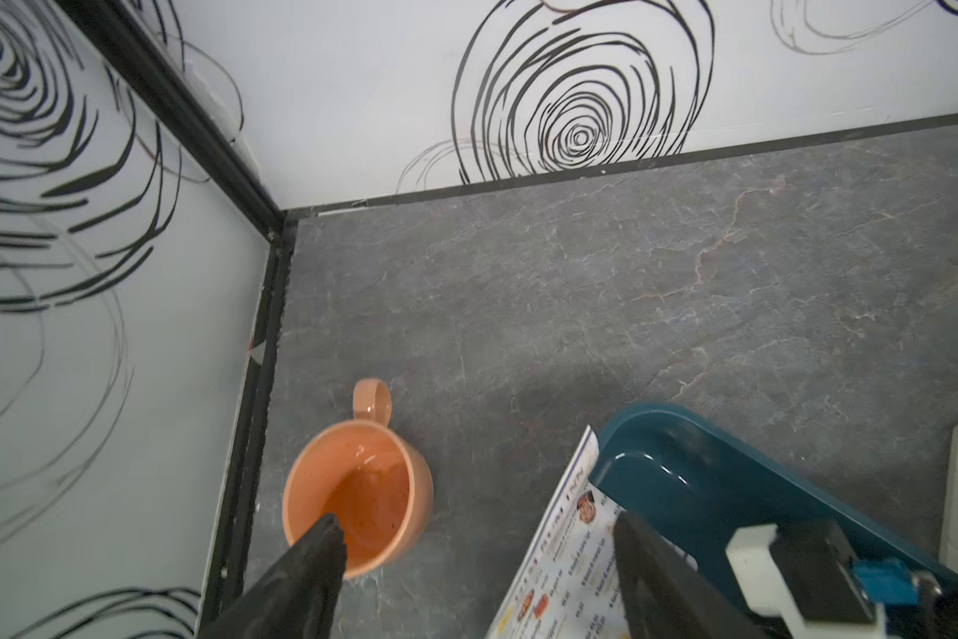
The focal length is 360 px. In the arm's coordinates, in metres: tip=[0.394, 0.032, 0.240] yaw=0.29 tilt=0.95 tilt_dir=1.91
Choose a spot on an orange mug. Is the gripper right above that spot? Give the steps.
Orange mug: pixel (357, 497)
Spot straight below the gripper: (498, 524)
Error right in the picture ≈ -0.120 m
Error up in the picture ≈ 0.019 m
Picture right, in the arm's axes = (cos(yaw), sin(yaw)) = (cos(0.29), sin(0.29)) = (0.958, 0.286)
Picture up, in the arm's axes = (-sin(yaw), cos(yaw)) = (-0.286, 0.958)
Move = error right × picture right + error up × picture up = -0.120 × (0.958, 0.286) + 0.019 × (-0.286, 0.958) = (-0.120, -0.016) m
Goal = tip + move = (0.394, 0.032) + (-0.120, -0.016) = (0.274, 0.016) m
Distance to move = √((-0.120)² + (-0.016)²) = 0.121 m
Lined up (within 0.02 m)? 0.121 ≥ 0.02, so no
